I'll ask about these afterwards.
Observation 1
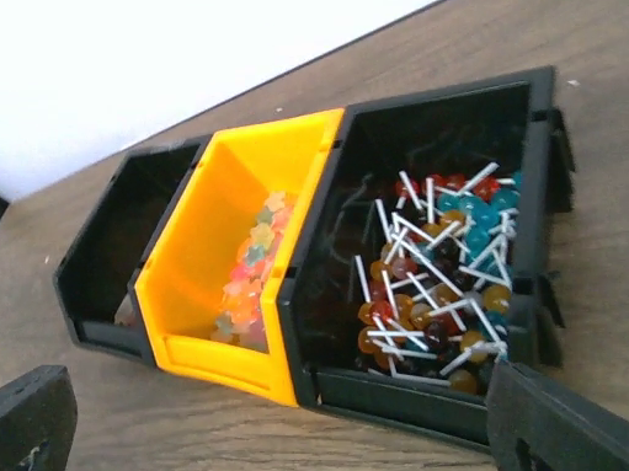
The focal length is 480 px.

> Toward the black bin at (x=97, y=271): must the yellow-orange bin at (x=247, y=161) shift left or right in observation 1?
Left.
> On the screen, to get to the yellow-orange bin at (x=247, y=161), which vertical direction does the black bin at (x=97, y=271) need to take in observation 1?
Up.
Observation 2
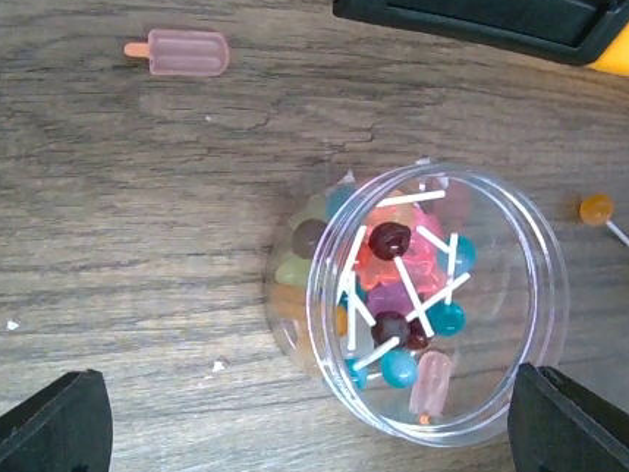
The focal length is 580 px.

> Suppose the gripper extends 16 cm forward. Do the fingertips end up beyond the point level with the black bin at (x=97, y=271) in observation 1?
Nope.
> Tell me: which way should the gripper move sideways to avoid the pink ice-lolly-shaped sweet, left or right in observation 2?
Right.
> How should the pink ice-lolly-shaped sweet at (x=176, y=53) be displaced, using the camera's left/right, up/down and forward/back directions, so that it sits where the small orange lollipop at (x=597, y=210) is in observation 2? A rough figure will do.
18 cm right / 6 cm down / 8 cm forward.
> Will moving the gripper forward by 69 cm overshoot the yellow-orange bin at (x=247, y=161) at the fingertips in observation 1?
Yep.
